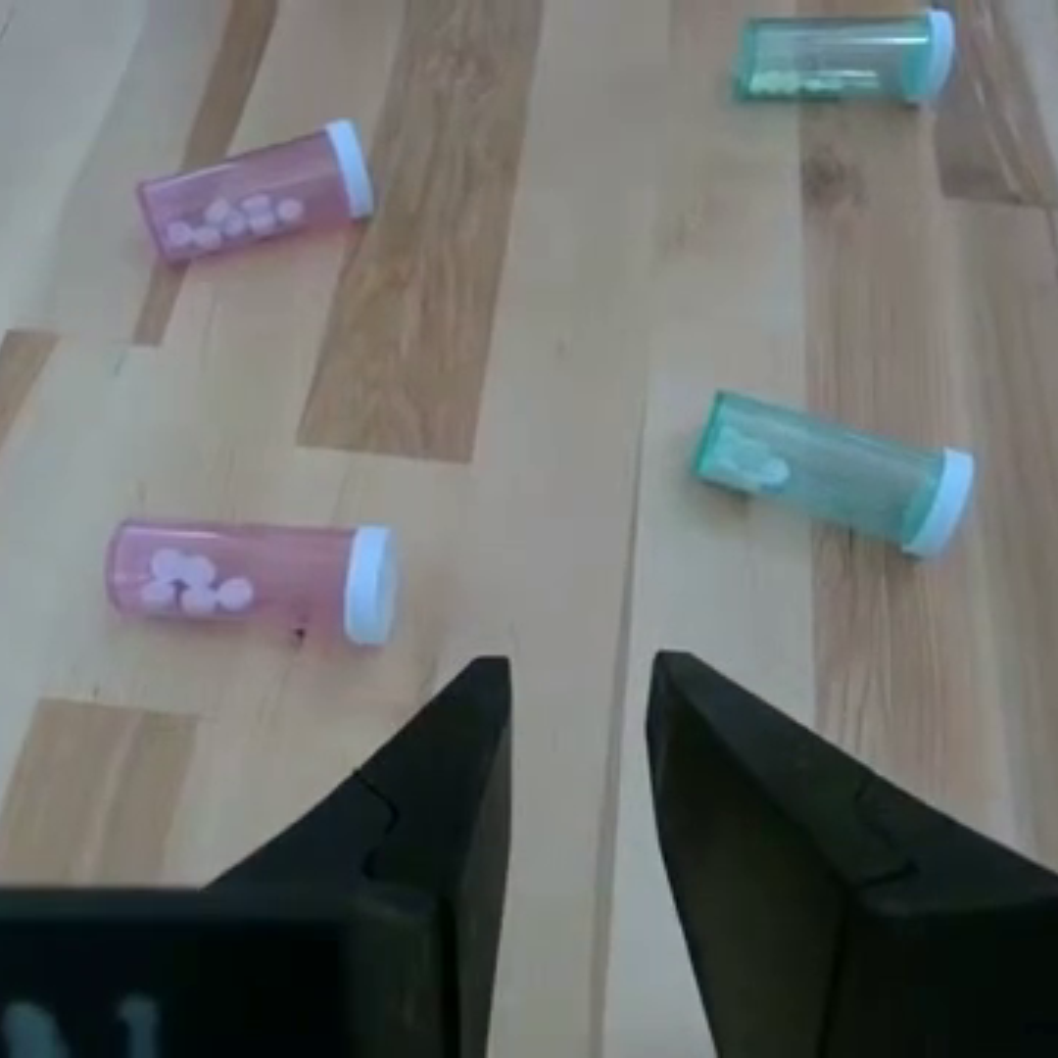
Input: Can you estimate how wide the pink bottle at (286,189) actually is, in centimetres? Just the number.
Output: 2.3
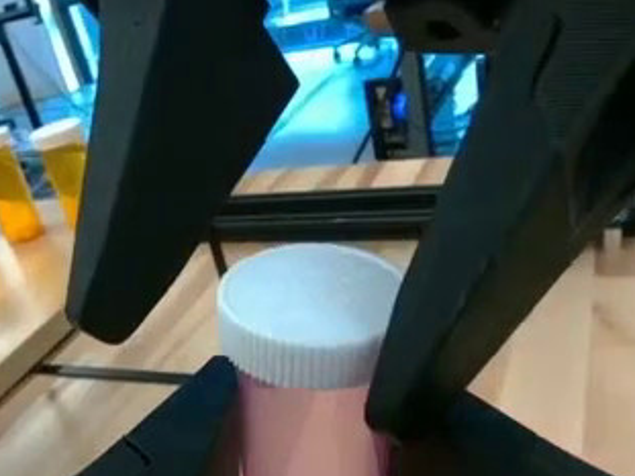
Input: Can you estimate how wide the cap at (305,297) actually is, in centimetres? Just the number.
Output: 2.1
